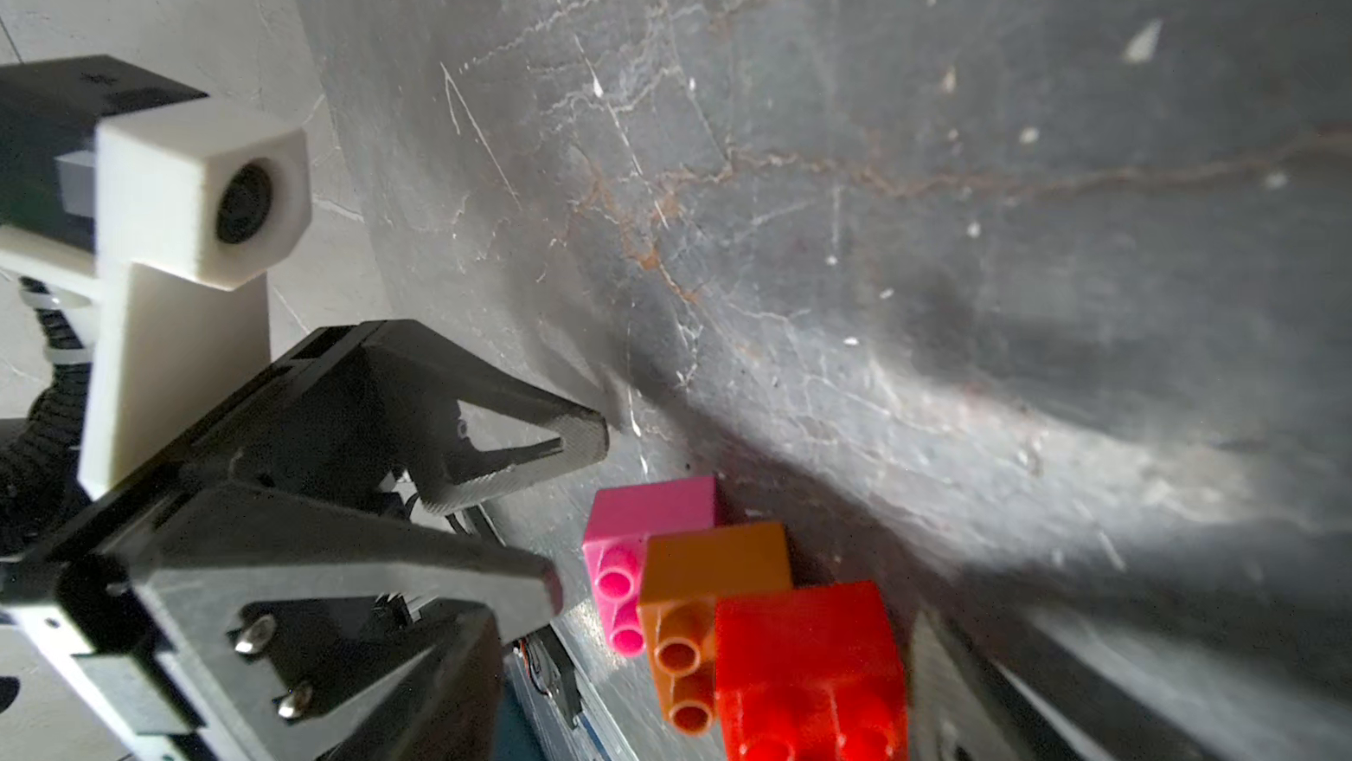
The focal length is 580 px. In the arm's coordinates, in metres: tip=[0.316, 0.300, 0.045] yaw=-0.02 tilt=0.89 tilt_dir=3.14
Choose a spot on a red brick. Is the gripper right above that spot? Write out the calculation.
Red brick: at (810, 684)
Where the gripper would land: (852, 531)
Error right in the picture ≈ 0.010 m (measured parallel to the ground, though from here the point appears left of the landing spot)
Error up in the picture ≈ -0.010 m
Picture right, in the arm's axes = (cos(yaw), sin(yaw)) = (cos(-0.02), sin(-0.02)) = (1.000, -0.020)
Picture up, in the arm's axes = (-sin(yaw), cos(yaw)) = (0.020, 1.000)
Move = error right × picture right + error up × picture up = 0.010 × (1.000, -0.020) + (-0.010) × (0.020, 1.000) = (0.010, -0.010) m
New position = tip + move = (0.316, 0.300) + (0.010, -0.010) = (0.326, 0.290) m
Distance to move = √(0.010² + (-0.010)²) = 0.014 m
Lined up (within 0.02 m)? 0.014 < 0.02, so yes
